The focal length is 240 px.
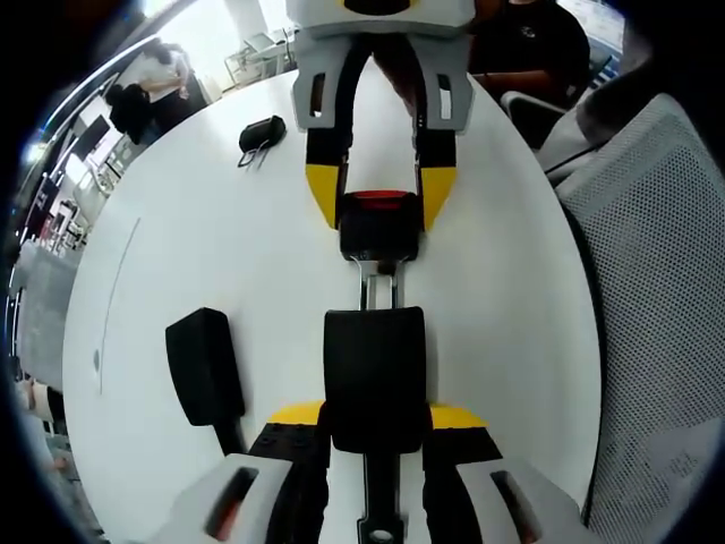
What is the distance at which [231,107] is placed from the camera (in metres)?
0.321

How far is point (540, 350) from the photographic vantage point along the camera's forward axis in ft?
0.407

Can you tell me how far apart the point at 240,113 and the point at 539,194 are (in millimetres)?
459

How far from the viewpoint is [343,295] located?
0.151 meters

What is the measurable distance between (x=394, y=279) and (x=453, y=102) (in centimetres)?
11.3

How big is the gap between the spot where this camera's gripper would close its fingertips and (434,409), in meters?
0.033

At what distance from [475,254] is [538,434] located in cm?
13.0

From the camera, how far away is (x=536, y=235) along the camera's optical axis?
152mm

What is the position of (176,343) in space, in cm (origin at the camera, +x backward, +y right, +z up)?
(-11.7, -13.2, -3.7)

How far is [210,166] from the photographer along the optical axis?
0.233m

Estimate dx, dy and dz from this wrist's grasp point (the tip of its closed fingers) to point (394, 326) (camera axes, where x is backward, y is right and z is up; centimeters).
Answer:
(1.0, 0.6, 4.2)

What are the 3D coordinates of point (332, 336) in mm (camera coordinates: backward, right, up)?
(-109, -19, -22)

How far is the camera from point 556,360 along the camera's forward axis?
12.0 centimetres

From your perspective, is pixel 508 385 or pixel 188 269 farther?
pixel 188 269

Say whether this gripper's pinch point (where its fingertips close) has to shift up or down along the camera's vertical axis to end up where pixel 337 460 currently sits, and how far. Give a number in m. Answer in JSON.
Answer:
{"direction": "down", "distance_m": 0.044}

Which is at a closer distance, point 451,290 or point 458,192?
point 451,290

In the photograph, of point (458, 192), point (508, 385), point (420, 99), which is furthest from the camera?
point (458, 192)

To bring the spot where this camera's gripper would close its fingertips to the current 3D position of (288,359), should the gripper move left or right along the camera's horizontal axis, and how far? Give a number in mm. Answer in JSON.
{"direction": "left", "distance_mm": 57}

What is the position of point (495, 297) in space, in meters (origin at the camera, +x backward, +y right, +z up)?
(-0.140, 0.078, -0.005)

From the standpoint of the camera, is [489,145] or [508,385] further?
[489,145]

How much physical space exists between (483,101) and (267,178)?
0.295m

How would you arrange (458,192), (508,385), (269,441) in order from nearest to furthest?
1. (269,441)
2. (508,385)
3. (458,192)

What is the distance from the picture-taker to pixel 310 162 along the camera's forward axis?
0.405 ft

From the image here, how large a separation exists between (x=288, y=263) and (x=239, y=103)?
443mm

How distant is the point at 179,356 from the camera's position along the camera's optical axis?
115mm

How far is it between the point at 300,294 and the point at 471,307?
0.110 meters

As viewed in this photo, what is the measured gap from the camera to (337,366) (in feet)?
0.340
